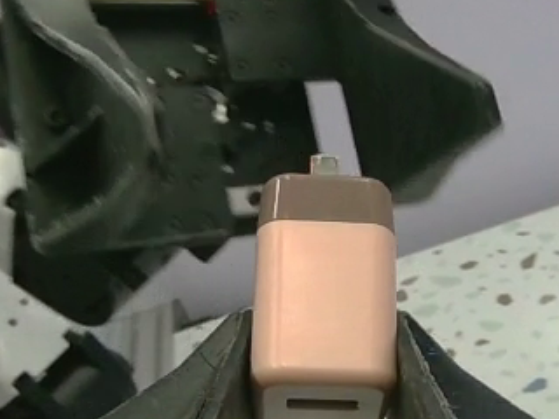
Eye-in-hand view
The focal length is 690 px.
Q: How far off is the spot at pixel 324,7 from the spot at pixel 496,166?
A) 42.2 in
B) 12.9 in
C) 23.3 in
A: C)
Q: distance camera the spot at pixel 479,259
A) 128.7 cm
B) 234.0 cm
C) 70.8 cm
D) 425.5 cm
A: C)
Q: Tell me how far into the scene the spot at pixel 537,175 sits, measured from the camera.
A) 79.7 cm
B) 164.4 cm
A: A)
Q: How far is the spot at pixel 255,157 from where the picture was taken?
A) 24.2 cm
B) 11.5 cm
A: A)
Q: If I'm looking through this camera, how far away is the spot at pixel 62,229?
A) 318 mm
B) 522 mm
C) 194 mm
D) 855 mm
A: C)
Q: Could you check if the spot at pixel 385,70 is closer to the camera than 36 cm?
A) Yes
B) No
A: A)
